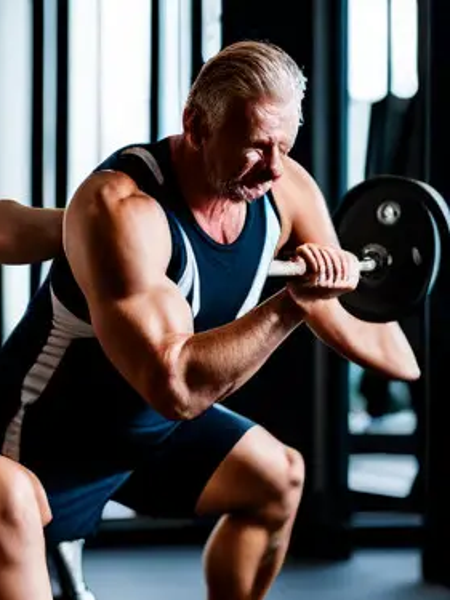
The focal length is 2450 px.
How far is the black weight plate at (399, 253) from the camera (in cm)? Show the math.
Edge pixels: (391, 175), (391, 321)
Actual span ~ 25.1 cm
Apparent span = 321 - 175 = 146 px
Depth = focal length * actual span / apparent span = 2450 * 25.1 / 146 = 421.2 cm
